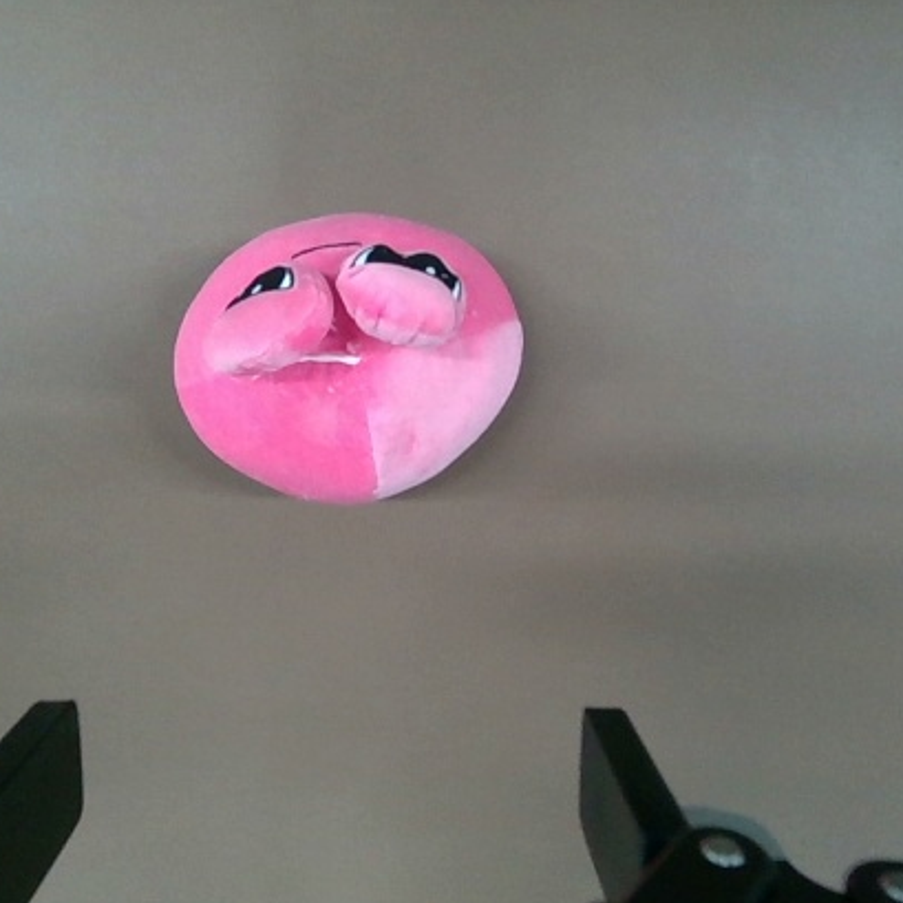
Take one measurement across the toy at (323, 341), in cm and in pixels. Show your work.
Real size ~ 16.7 cm
Endpoints: (206, 283), (489, 425)
Apparent size = sqrt((489 - 206)**2 + (425 - 283)**2) = 317 px
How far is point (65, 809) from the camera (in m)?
0.148
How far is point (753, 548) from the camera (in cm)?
56.3
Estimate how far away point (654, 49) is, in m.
0.515
